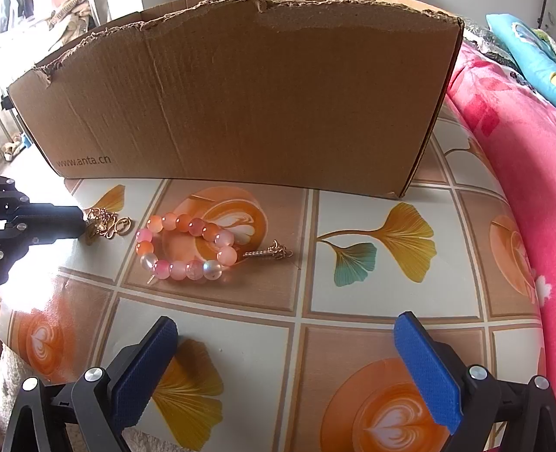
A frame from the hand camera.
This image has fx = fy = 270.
| deeper of the surface at (440, 327) and the surface at (454, 179) | the surface at (454, 179) |
| lens-to-surface at (245, 191) distance | 164 mm |
| the surface at (314, 116) depth value | 121 mm |
| the surface at (387, 439) depth value | 78 mm |
| depth of the surface at (358, 58) | 92 mm |
| distance the surface at (416, 250) to the surface at (314, 116) | 90 mm |
| the surface at (416, 250) z-depth | 133 mm |
| the surface at (387, 439) ↔ the surface at (358, 58) distance | 160 mm |
